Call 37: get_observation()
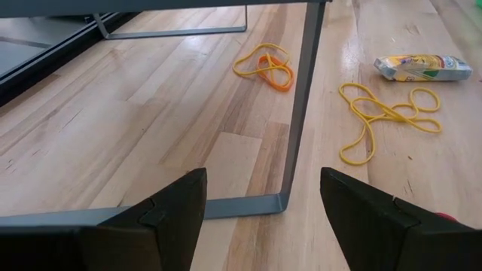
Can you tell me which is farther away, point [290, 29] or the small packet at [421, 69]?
Point [290, 29]
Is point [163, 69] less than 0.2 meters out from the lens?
No
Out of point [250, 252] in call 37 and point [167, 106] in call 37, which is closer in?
Point [250, 252] in call 37
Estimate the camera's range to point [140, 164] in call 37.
0.214 meters
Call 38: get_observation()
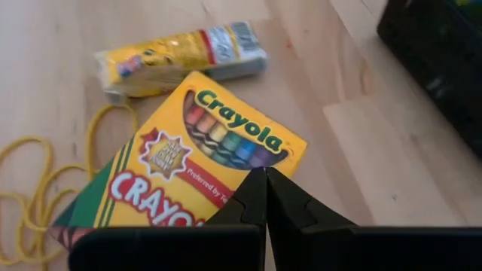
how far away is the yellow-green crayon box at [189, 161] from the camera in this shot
0.107 meters
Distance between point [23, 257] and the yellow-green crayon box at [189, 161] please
0.094 meters
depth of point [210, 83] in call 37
0.296 meters
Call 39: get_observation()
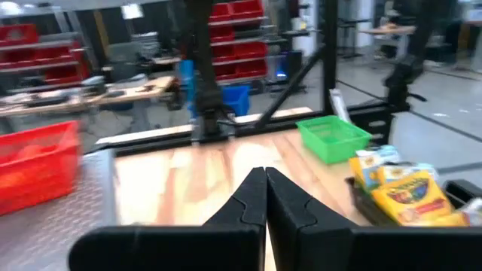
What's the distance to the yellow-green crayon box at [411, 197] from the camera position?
0.320 meters
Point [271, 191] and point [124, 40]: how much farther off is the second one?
3.406 meters
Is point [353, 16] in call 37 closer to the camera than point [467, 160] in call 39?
Yes
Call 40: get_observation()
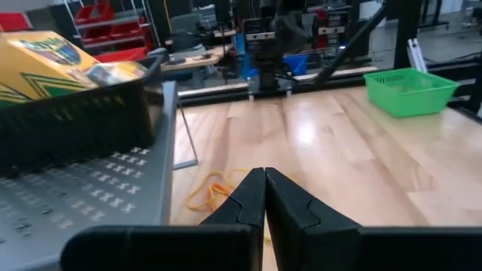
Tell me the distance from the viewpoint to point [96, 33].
3.571 meters
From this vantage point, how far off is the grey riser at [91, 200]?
0.141 meters
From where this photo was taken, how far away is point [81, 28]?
3.549 meters
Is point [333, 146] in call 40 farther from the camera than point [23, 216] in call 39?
Yes
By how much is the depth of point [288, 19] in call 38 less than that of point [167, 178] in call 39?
0.394 meters
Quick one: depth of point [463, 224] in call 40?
0.259 meters
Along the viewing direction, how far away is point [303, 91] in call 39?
3.729 meters
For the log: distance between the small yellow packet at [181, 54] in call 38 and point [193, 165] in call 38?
0.064 meters
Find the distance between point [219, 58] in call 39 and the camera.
3.659 meters
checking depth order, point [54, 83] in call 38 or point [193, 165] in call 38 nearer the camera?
Point [193, 165] in call 38
